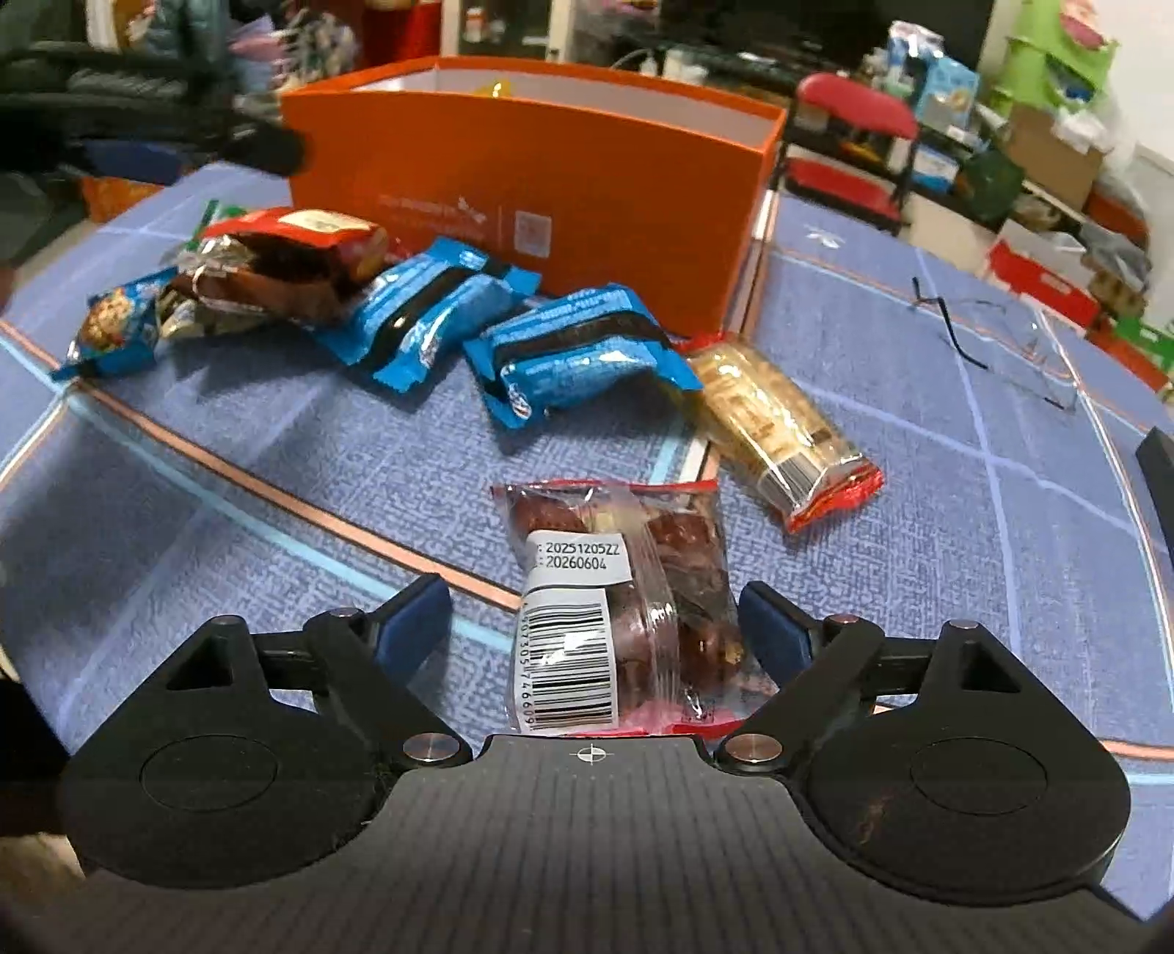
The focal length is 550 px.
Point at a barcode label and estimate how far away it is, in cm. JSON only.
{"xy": [564, 654], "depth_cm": 11.7}
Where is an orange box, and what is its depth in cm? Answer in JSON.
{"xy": [588, 177], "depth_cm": 22.5}
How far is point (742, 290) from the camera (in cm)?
31.6
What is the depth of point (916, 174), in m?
1.136
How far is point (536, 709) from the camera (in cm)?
11.0
